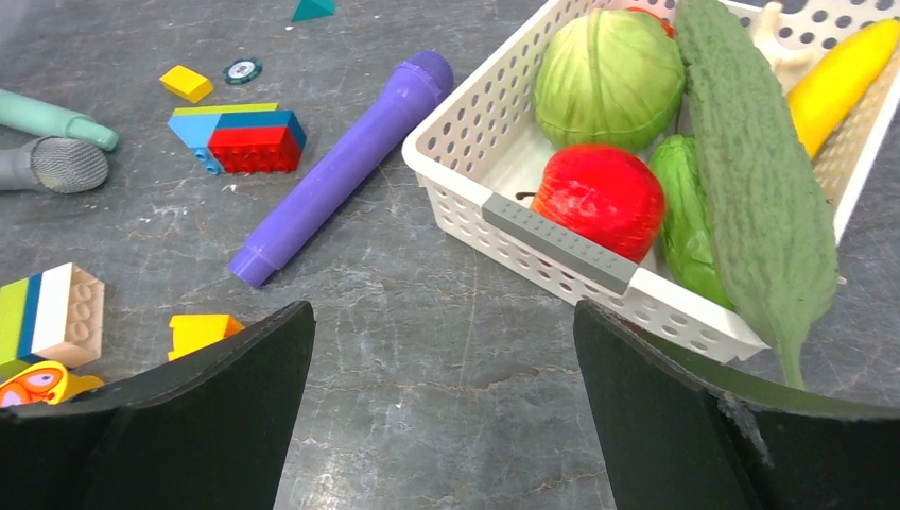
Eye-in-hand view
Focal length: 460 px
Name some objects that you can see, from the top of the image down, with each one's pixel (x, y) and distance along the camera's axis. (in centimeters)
1. green toy cabbage: [615, 78]; 28.0 cm
2. yellow toy block: [180, 81]; 44.7 cm
3. purple plastic tube: [420, 83]; 35.4 cm
4. yellow toy banana: [817, 104]; 28.2 cm
5. white plastic basket: [484, 146]; 32.7 cm
6. red toy block: [269, 149]; 35.9 cm
7. gray microphone: [61, 165]; 36.9 cm
8. red toy apple: [606, 196]; 23.7 cm
9. green toy cabbage: [685, 232]; 26.1 cm
10. green bitter melon: [774, 242]; 17.6 cm
11. white toy block: [68, 322]; 29.3 cm

